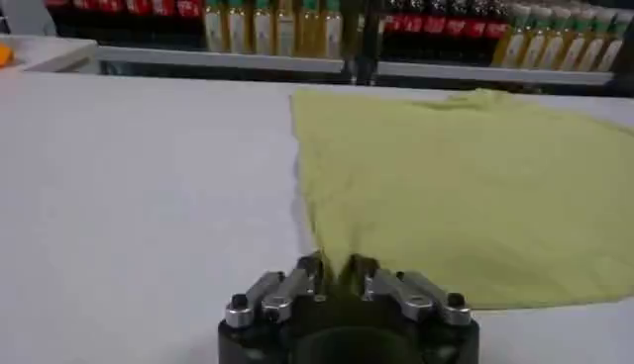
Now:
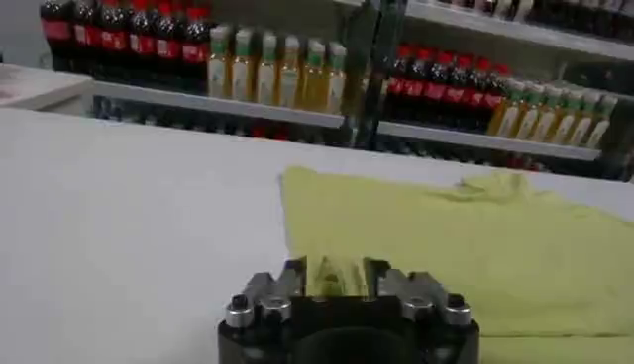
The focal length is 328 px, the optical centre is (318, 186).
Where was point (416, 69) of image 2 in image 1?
[414, 3]
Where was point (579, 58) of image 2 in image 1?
out of view
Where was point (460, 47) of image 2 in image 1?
out of view
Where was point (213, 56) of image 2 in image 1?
[208, 10]
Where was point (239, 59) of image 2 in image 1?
[234, 10]
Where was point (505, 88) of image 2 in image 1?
[509, 15]
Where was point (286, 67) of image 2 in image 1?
[282, 14]
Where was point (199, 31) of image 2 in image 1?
out of view
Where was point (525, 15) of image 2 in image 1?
out of view
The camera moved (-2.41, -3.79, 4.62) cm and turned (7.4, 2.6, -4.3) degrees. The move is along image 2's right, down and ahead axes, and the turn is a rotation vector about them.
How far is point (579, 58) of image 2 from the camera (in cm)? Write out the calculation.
Match in image 1: out of view, so can't triangulate
Estimated depth: about 137.4 cm
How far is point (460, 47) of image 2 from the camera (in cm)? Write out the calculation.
Match in image 1: out of view, so can't triangulate
Estimated depth: about 128.8 cm
